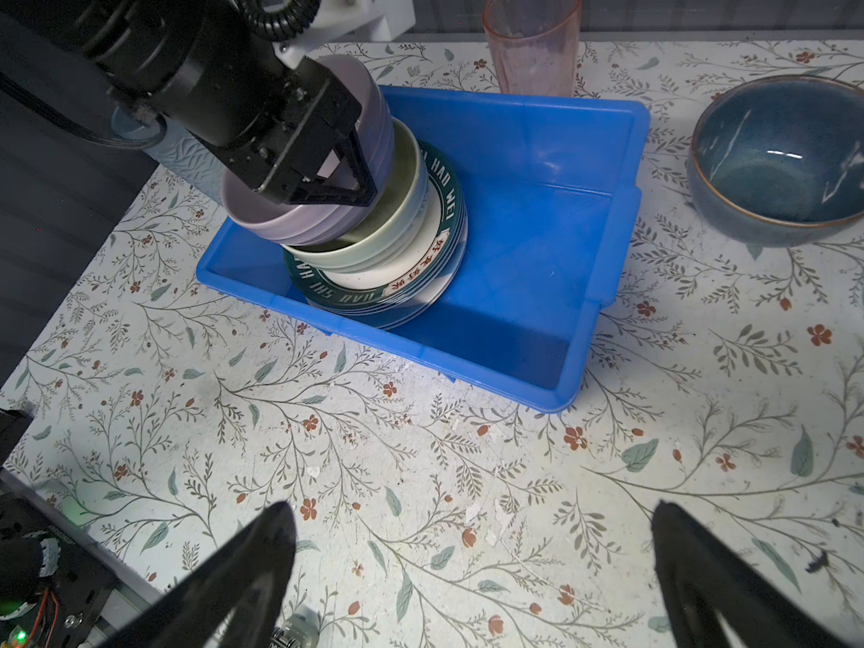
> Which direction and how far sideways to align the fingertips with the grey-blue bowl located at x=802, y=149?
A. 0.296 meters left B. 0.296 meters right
B.
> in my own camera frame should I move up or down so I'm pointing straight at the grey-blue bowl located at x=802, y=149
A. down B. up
B.
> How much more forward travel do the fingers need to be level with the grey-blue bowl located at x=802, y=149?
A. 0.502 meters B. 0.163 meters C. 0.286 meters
C.
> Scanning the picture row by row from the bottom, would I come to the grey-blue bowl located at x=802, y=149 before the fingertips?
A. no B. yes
A.
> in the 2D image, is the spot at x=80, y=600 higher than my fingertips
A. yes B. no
B.
